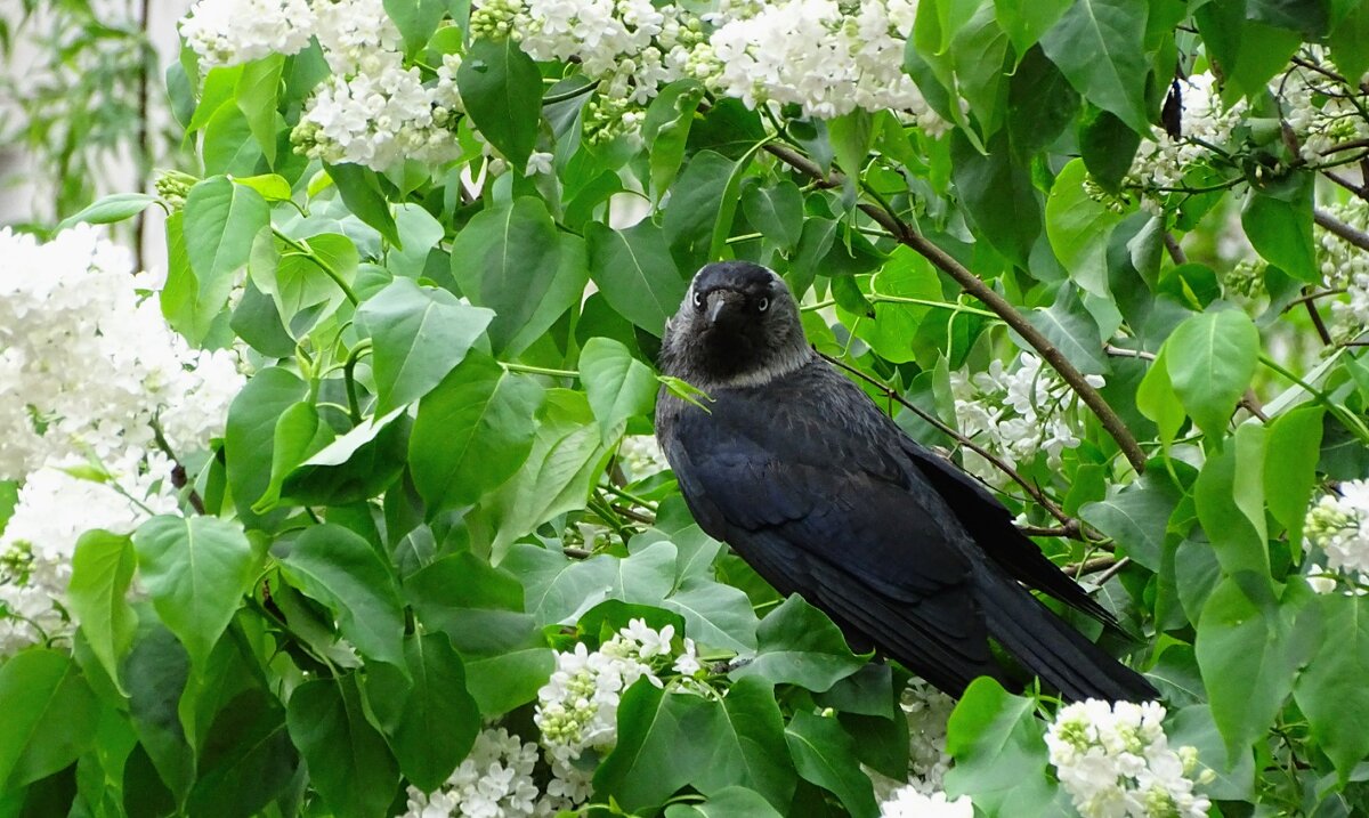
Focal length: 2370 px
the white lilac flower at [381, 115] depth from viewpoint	43.5 in
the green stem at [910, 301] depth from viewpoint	49.9 in
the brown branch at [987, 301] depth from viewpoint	48.5 in
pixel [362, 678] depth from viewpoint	39.5 in
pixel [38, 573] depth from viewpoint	36.6 in
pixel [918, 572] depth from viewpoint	54.0 in
